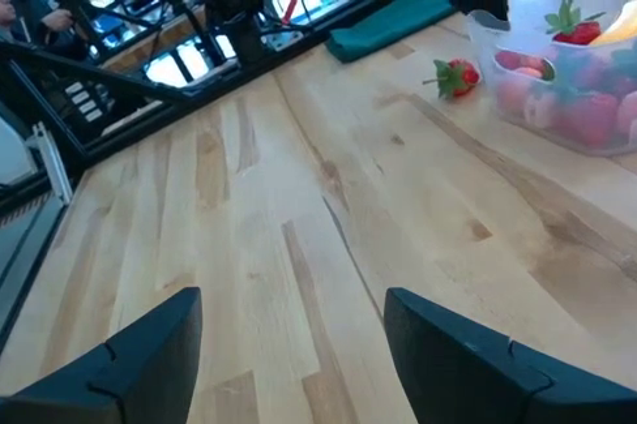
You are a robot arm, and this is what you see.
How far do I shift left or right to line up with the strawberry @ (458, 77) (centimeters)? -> 16.7 centimeters to the right
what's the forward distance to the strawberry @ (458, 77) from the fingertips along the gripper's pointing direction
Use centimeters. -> 32.3 centimeters
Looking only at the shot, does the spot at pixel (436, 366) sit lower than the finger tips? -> yes
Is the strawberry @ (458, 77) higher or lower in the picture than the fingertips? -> higher
